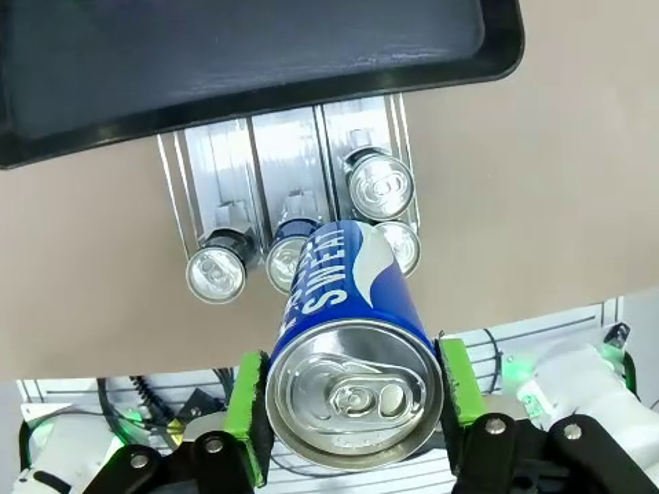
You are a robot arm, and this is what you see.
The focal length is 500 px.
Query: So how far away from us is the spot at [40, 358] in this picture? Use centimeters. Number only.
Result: 57.1
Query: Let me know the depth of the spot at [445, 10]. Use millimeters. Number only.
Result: 307
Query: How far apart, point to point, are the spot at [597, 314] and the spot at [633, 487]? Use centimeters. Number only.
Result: 76.6
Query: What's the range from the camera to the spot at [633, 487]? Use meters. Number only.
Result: 0.080
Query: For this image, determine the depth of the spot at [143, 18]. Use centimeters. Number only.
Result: 29.9
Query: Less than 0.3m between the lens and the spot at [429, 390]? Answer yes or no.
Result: yes
